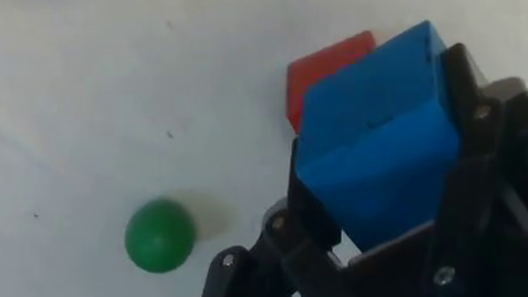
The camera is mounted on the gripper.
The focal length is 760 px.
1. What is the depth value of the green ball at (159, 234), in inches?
17.9 in
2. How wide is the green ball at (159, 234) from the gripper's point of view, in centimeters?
4.5 cm
